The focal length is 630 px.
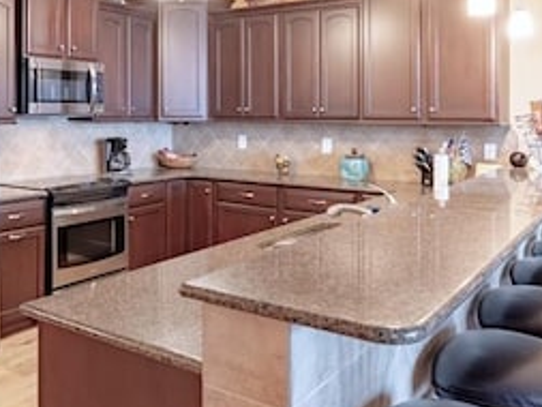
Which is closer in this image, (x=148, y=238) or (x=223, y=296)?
(x=223, y=296)

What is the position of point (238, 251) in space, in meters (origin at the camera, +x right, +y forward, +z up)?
(-0.13, 2.31, -0.16)

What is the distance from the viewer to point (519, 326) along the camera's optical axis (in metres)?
2.26

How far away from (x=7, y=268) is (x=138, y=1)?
8.34 feet

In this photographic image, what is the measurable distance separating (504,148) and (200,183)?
219cm

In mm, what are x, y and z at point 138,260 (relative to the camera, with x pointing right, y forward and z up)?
(-1018, 4816, -425)

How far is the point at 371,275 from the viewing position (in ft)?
4.67

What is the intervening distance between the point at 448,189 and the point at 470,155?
165cm

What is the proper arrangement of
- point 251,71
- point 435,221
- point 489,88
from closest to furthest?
point 435,221 < point 489,88 < point 251,71

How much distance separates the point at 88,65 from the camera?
448 cm

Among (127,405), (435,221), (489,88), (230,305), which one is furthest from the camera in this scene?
(489,88)

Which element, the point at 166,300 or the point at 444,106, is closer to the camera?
the point at 166,300

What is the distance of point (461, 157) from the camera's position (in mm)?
4736

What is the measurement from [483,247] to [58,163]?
371 cm

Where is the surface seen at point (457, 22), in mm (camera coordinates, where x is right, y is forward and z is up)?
(1210, 4444, 1226)

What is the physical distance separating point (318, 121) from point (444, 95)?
94 cm

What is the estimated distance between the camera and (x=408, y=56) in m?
4.62

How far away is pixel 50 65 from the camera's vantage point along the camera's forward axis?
13.6 ft

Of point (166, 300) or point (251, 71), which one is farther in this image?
point (251, 71)

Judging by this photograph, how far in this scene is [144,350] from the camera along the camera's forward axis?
4.65 ft

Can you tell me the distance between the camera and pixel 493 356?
1893mm

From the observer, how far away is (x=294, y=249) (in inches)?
63.6

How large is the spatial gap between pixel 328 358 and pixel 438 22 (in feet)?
12.0
